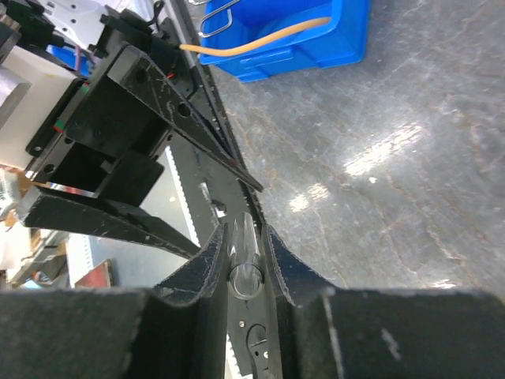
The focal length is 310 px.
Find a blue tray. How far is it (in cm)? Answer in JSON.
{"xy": [323, 43], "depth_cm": 33.0}
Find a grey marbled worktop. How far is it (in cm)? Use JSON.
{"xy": [410, 158], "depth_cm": 31.9}
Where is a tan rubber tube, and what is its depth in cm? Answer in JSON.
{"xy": [263, 42], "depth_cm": 32.6}
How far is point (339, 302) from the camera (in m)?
0.03
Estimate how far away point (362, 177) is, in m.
0.35
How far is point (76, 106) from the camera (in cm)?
16.4
